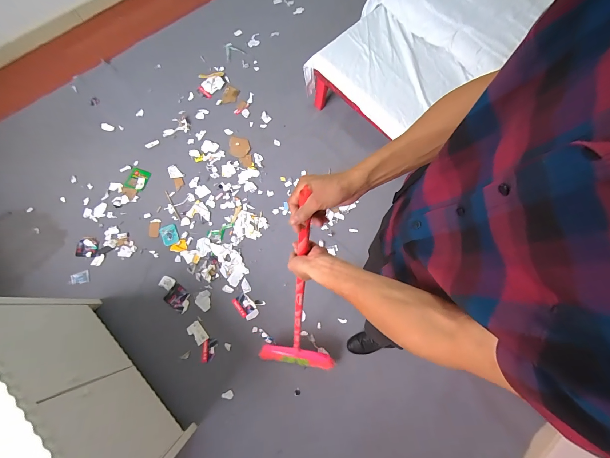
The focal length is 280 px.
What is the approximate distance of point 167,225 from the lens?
143.2 centimetres

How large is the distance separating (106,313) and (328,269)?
4.273 ft

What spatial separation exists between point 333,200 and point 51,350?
1073mm

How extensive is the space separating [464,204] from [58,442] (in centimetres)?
104.9

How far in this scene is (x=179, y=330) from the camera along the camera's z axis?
1285 millimetres

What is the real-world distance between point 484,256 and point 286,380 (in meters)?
1.24

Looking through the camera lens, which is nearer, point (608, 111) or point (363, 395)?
point (608, 111)

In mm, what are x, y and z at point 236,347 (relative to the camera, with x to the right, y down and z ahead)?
(-327, 562, 1313)

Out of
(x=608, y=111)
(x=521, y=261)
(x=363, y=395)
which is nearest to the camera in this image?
(x=608, y=111)

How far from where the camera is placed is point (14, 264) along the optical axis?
1.33m

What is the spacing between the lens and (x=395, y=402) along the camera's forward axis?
1.30 meters

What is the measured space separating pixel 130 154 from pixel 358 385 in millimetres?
1684

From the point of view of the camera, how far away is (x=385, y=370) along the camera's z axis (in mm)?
1309

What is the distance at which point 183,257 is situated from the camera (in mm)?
1382

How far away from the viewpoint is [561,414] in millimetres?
205

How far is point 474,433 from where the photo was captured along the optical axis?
1.22m

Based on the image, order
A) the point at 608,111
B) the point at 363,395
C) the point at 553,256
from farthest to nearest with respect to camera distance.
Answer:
the point at 363,395 → the point at 553,256 → the point at 608,111

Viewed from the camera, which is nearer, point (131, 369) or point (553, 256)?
point (553, 256)

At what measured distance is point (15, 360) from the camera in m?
0.76

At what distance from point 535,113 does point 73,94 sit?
2.18 meters

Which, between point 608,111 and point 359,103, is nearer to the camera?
point 608,111

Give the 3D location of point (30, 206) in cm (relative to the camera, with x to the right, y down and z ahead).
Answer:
(-142.5, -11.6, 143.2)

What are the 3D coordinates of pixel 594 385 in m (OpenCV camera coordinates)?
(0.188, 0.102, 0.179)
